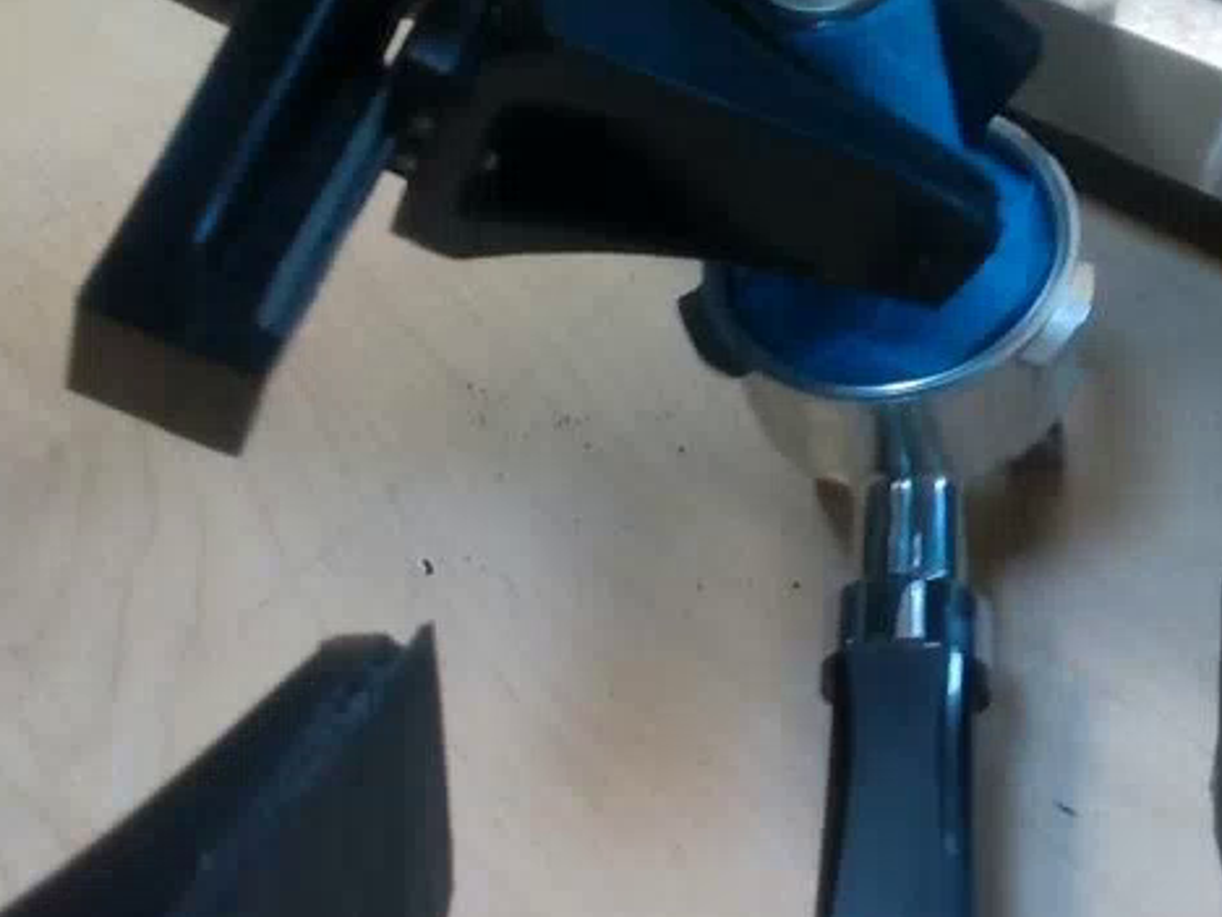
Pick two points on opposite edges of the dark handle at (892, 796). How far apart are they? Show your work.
Actual span ≈ 2.0 cm
Opposite edges: (829, 796), (970, 796)
Apparent span = 970 - 829 = 141 px
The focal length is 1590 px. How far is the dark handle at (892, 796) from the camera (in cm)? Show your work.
Depth = focal length * actual span / apparent span = 1590 * 2.0 / 141 = 22.6 cm
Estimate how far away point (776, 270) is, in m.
0.223
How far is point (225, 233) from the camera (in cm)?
16.3
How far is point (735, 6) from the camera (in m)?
0.211
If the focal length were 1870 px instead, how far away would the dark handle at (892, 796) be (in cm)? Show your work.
Depth = focal length * actual span / apparent span = 1870 * 2.0 / 141 = 26.5 cm
